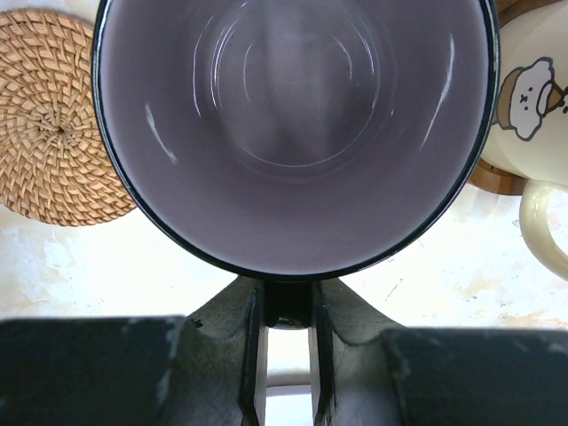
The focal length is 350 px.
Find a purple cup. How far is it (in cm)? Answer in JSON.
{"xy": [293, 137], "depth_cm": 15.5}
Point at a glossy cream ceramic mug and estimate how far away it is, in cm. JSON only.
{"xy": [527, 142], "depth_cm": 13.4}
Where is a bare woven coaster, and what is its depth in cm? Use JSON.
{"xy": [58, 177], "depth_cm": 18.3}
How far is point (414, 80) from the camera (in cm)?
10.6
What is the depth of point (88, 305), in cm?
21.5
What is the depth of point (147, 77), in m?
0.09
